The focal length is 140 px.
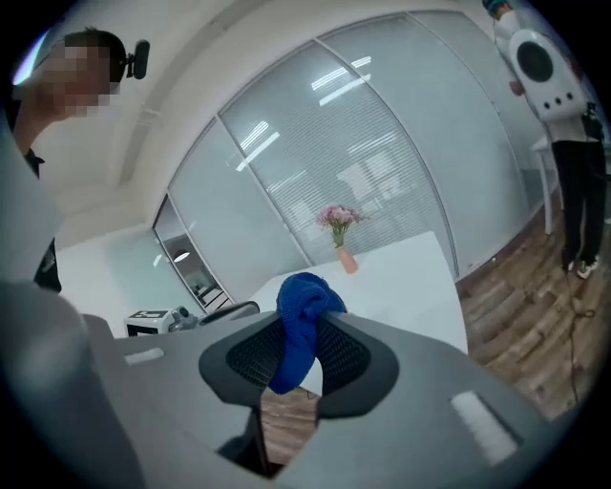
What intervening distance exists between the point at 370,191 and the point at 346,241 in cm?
38.9

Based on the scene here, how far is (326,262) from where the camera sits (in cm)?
111.6

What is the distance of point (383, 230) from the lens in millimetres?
933

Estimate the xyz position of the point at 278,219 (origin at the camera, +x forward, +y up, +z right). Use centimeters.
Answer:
(111.7, 16.9, -19.9)

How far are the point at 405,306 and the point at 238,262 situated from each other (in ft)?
4.594

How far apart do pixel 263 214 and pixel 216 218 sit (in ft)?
1.818

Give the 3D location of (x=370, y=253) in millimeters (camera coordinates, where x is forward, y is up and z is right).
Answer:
(628, -60, 313)

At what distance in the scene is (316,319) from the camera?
0.098 meters

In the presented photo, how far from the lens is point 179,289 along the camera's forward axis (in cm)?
172.2

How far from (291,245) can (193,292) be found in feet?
6.594

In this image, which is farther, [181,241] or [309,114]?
[181,241]

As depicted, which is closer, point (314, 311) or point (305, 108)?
point (314, 311)

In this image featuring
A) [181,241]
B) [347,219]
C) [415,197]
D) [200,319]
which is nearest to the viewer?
[200,319]

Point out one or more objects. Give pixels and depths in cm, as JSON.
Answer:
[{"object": "cloth", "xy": [299, 326], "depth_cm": 9.7}]

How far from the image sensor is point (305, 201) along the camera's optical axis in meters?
1.024

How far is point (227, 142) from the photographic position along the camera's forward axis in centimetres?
104.2

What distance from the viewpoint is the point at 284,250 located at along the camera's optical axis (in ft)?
3.894

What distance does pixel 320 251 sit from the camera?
3.626 ft
